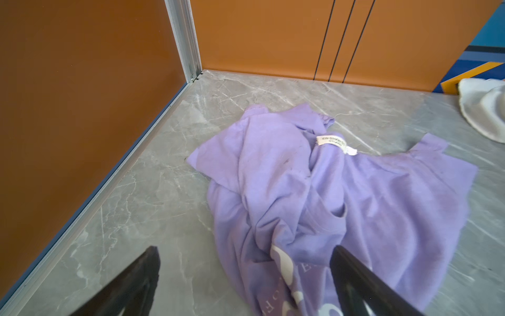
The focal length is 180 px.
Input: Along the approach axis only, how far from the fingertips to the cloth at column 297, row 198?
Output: 74 millimeters
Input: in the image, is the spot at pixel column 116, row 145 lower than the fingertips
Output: no
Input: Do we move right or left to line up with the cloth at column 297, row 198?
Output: right
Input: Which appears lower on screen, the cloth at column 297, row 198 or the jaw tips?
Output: the jaw tips
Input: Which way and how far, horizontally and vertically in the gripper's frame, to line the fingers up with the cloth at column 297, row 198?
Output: right by 50 millimeters; down by 24 millimeters
